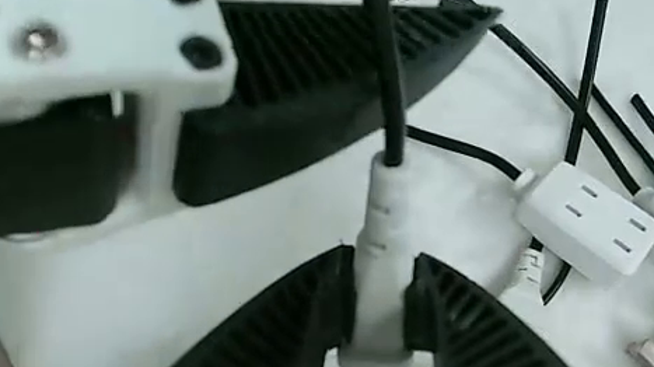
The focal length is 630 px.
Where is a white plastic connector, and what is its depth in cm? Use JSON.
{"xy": [591, 227], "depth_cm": 24.2}
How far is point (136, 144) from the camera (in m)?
0.086
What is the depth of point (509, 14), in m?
0.336
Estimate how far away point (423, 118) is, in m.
0.298
